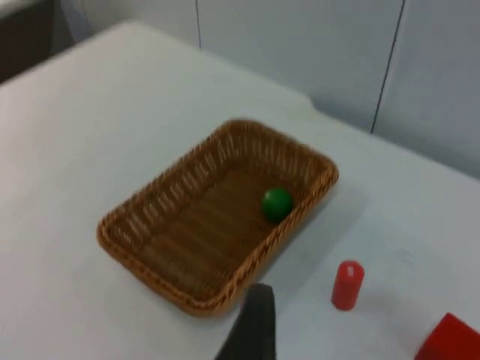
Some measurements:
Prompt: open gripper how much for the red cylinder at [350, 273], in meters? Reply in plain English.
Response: Probably around 0.027 m.

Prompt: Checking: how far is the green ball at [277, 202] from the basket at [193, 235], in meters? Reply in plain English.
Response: Best guess: 0.121 m.

